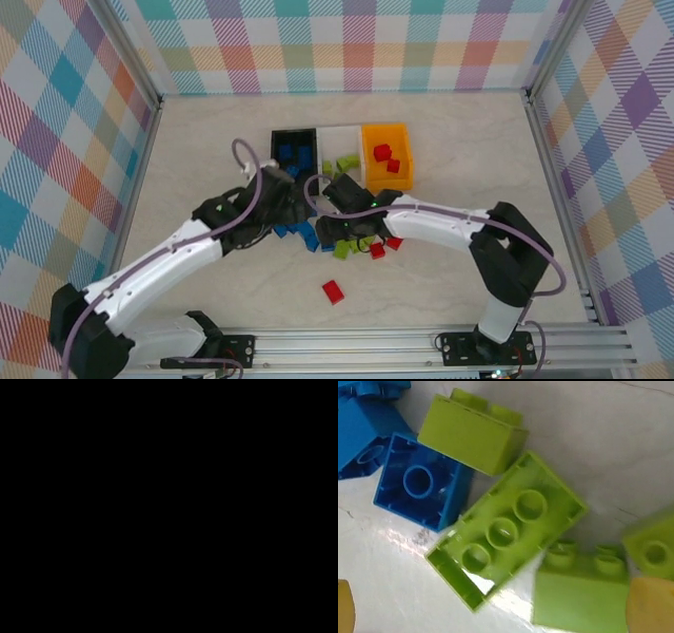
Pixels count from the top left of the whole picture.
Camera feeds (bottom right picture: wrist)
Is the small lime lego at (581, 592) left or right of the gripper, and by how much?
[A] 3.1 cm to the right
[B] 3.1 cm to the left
A
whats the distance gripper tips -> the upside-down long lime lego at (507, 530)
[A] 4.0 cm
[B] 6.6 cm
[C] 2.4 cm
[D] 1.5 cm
B
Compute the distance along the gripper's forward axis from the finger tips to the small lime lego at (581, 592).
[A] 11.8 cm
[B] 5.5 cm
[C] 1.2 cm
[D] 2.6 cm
D
